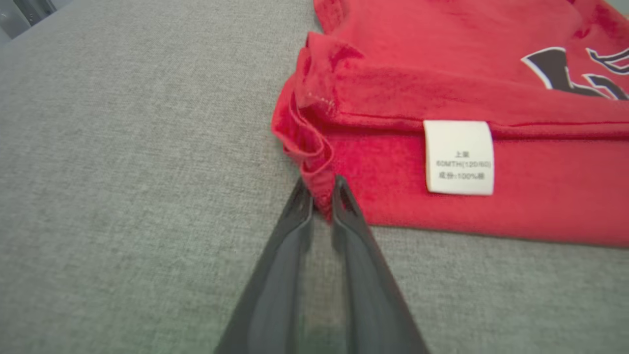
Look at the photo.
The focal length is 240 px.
- Camera-to-care label at [459, 157] range?
- 9.5 centimetres.
- Please identify which of the spot at [475, 132] and the spot at [323, 335] is nearest the camera.
- The spot at [323, 335].
- Find the depth of the spot at [221, 163].
- 10.3 centimetres.
- Is the spot at [582, 81] more distant from the camera than 7 centimetres? Answer yes or no.
- Yes.
- Let me know the depth of the spot at [307, 181].
- 9.1 centimetres.
